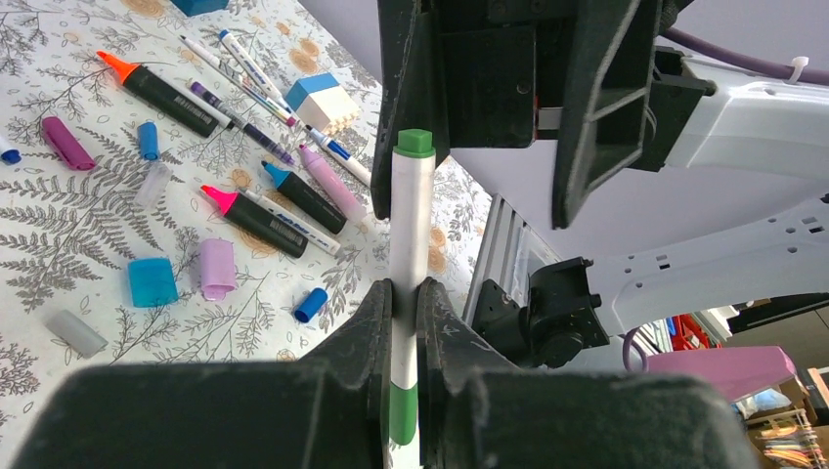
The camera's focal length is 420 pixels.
how long the lilac cap at pixel (217, 248) in real life 4.7 centimetres
If you stretched a string from the lilac cap at pixel (217, 248) straight to the blue cap at pixel (306, 310), how long would it be? 8.5 centimetres
